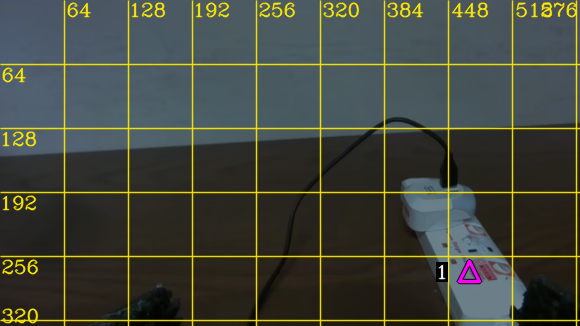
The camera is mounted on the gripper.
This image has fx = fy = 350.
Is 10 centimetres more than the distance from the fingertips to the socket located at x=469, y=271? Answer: no
